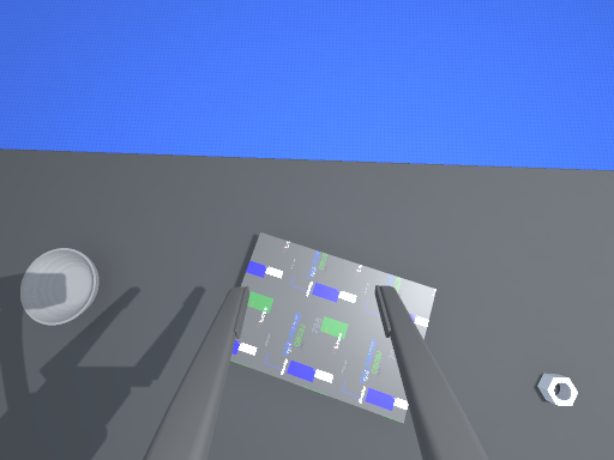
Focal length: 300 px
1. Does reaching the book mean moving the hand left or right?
right
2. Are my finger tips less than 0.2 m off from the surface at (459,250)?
no
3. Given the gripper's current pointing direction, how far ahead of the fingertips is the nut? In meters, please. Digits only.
0.098
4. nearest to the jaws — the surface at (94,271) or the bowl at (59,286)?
surface at (94,271)
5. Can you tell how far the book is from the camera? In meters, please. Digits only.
0.381
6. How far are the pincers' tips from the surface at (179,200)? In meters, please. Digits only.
0.360
